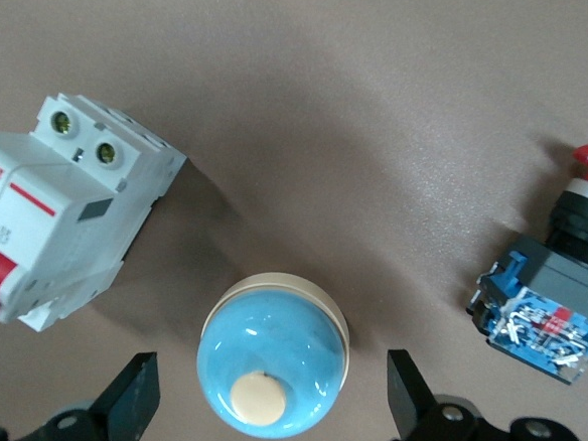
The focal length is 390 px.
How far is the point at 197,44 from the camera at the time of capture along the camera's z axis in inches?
6.16

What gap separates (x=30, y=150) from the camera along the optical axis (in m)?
0.117

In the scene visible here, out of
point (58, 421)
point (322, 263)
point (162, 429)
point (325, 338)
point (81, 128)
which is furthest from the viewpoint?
point (162, 429)

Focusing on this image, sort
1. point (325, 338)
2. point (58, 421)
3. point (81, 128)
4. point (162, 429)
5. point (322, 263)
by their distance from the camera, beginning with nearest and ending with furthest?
point (58, 421) < point (81, 128) < point (325, 338) < point (322, 263) < point (162, 429)

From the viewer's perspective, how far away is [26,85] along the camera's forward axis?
16.7 centimetres

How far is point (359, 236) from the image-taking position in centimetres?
16.3

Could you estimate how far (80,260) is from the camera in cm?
13.3

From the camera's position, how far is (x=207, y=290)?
0.175m

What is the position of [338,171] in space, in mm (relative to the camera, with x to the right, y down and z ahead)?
(18, -20, 159)

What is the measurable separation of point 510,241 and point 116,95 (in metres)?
0.174

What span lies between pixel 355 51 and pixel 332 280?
9.3cm

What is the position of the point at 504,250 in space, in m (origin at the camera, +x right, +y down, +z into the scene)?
(0.086, 0.012, 0.156)

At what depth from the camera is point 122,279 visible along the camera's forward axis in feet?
0.585

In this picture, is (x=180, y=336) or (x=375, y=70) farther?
(x=180, y=336)

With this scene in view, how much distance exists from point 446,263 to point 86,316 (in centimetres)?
16.5

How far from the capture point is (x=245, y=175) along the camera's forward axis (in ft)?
0.537

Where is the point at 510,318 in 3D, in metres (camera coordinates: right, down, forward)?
(0.076, 0.034, 0.135)

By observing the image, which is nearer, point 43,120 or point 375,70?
point 43,120

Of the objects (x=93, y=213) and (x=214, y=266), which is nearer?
(x=93, y=213)

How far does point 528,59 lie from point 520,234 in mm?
67

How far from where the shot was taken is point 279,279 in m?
0.163

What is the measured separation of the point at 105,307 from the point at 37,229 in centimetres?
8.6

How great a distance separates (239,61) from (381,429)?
172 millimetres
